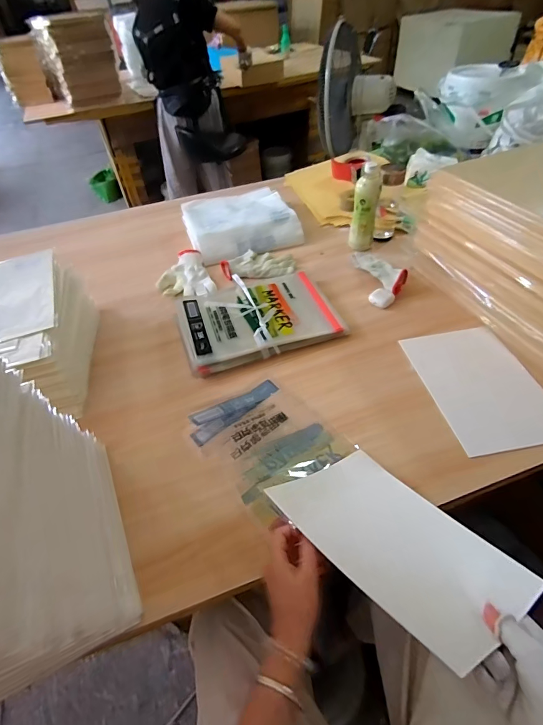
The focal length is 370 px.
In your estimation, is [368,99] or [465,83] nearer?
[465,83]

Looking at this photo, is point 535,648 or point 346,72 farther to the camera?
point 346,72

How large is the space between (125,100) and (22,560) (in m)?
2.66

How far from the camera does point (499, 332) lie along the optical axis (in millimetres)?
762

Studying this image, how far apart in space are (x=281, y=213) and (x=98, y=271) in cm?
53.8

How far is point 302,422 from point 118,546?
324mm

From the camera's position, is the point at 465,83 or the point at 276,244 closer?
the point at 276,244

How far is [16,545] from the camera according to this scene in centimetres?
30.6

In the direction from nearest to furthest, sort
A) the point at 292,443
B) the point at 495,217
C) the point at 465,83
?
1. the point at 292,443
2. the point at 495,217
3. the point at 465,83

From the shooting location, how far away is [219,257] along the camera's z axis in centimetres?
98.5

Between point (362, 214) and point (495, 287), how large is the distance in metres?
0.37

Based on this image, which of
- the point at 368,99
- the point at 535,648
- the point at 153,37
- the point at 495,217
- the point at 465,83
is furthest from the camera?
the point at 153,37

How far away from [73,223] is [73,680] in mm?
1406

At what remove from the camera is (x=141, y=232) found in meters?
1.17

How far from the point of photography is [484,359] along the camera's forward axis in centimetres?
69.5

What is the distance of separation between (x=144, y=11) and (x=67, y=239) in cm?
136.9

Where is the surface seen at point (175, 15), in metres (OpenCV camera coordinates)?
(-0.444, -1.597, 1.637)

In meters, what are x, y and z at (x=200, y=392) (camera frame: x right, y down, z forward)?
(-0.138, 0.056, 0.711)

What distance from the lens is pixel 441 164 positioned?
1.14 meters

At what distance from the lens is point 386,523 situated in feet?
1.60

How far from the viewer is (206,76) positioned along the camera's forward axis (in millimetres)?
1802

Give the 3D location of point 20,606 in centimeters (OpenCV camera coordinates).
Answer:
(-19.2, 18.6, 28.1)

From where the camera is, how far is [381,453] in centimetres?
64.7
